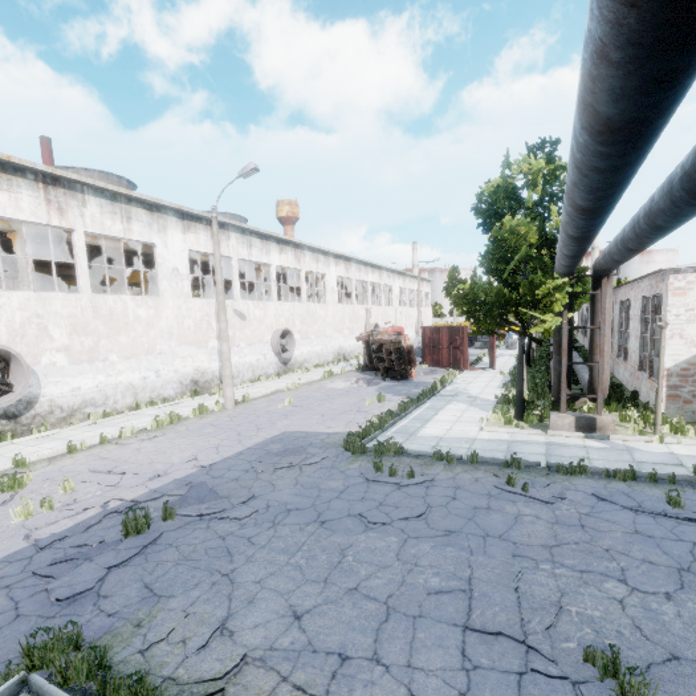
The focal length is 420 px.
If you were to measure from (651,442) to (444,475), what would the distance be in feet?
21.5

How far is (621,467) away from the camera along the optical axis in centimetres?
1003

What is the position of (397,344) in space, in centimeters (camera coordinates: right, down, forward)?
(298, -16, 2575)

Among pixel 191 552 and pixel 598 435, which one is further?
pixel 598 435

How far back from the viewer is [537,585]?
5.70 m

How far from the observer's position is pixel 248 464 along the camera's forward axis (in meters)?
11.4

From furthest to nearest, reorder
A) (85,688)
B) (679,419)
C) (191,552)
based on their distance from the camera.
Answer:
1. (679,419)
2. (191,552)
3. (85,688)

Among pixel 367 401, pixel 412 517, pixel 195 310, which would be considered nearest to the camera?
pixel 412 517

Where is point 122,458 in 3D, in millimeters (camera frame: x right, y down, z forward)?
(-6762, 3337, 12546)

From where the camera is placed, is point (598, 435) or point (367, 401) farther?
point (367, 401)

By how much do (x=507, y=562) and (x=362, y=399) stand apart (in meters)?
14.3

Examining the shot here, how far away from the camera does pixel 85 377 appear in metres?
17.9

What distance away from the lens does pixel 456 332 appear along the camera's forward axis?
30.1 metres

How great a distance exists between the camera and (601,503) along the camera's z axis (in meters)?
8.16

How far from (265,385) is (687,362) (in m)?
21.0

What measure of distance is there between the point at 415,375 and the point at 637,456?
1593cm

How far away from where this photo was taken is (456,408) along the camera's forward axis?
57.0ft

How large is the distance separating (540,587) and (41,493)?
1077 centimetres

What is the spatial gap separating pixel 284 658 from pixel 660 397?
42.3 ft

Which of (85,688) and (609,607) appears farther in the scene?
(609,607)

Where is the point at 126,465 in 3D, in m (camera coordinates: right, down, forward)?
(-6.19, 3.33, 11.68)

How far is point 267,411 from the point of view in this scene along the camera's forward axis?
18.5 meters

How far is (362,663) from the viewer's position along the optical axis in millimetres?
4462
